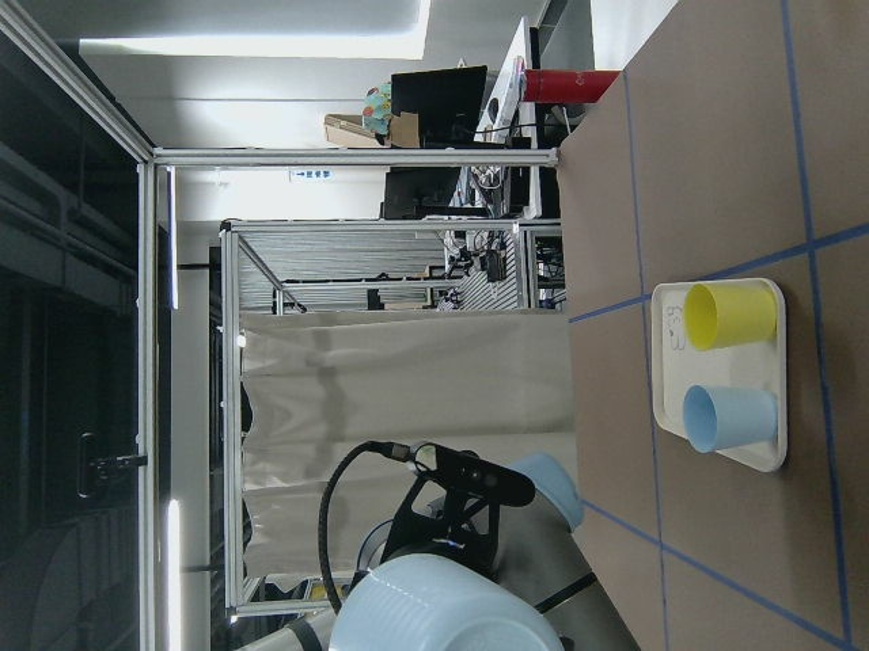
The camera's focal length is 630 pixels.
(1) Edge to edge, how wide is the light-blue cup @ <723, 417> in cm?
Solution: 6.5
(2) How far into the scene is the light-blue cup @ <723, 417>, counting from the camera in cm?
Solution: 66.8
